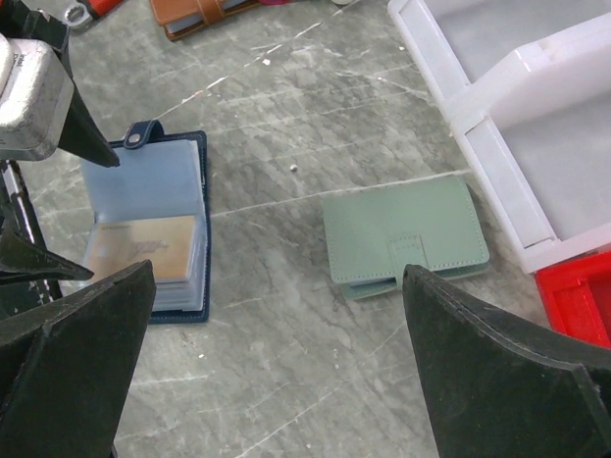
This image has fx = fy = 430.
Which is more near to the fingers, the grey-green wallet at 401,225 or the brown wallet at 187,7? Looks like the grey-green wallet.
